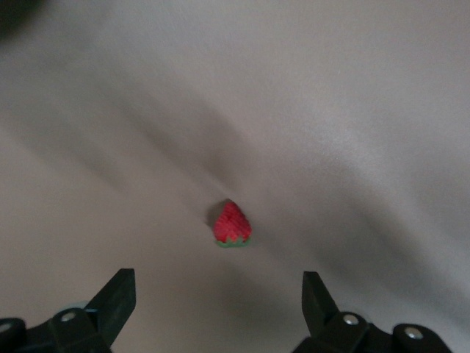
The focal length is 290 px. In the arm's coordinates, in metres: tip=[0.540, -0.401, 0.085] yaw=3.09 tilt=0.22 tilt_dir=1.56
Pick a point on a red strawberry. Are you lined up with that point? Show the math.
Red strawberry: pixel (232, 228)
Where the gripper would land: (223, 233)
Error right in the image ≈ 0.008 m
Error up in the image ≈ 0.004 m
Image right, in the arm's axes = (cos(yaw), sin(yaw)) = (cos(3.09), sin(3.09)) = (-0.999, 0.052)
Image up, in the arm's axes = (-sin(yaw), cos(yaw)) = (-0.052, -0.999)
Move = error right × image right + error up × image up = 0.008 × (-0.999, 0.052) + 0.004 × (-0.052, -0.999) = (-0.008, -0.004) m
New position = tip + move = (0.540, -0.401) + (-0.008, -0.004) = (0.532, -0.405) m
Length of the move = √((-0.008)² + (-0.004)²) = 0.009 m
Lined up (within 0.02 m)? 0.009 < 0.02, so yes
